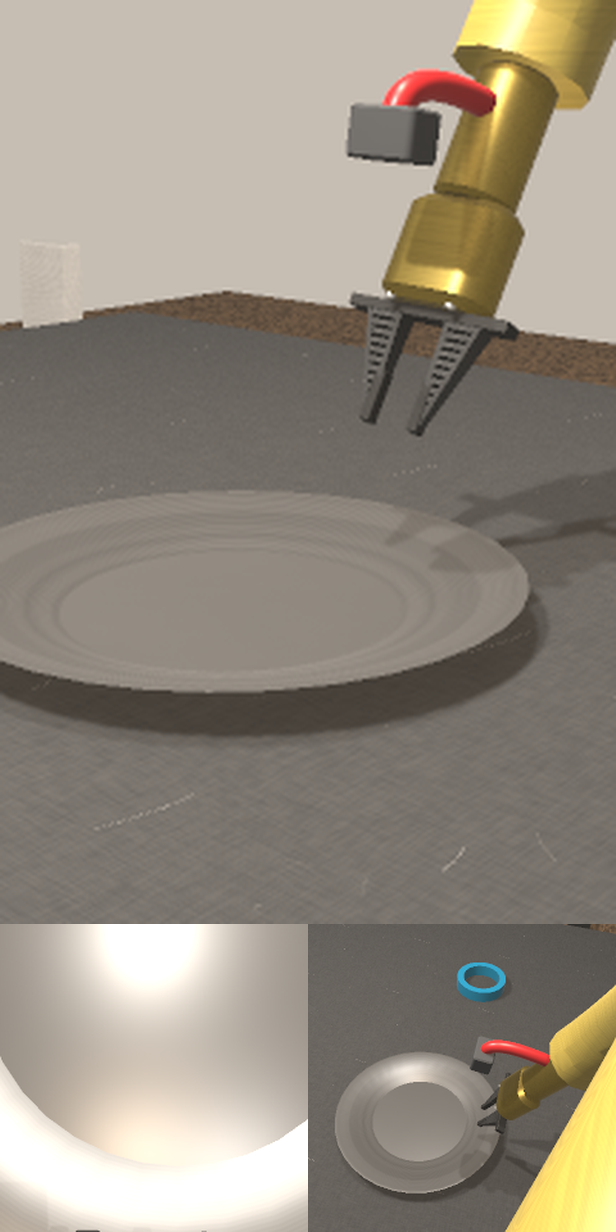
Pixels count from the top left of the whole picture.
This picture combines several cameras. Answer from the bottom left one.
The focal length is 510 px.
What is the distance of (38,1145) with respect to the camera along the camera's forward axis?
0.18 m

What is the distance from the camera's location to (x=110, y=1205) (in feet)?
0.56

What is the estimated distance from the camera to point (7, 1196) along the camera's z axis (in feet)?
0.55

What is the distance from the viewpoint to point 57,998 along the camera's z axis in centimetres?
19.3

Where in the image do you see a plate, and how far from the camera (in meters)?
(175, 1041), 0.192 meters
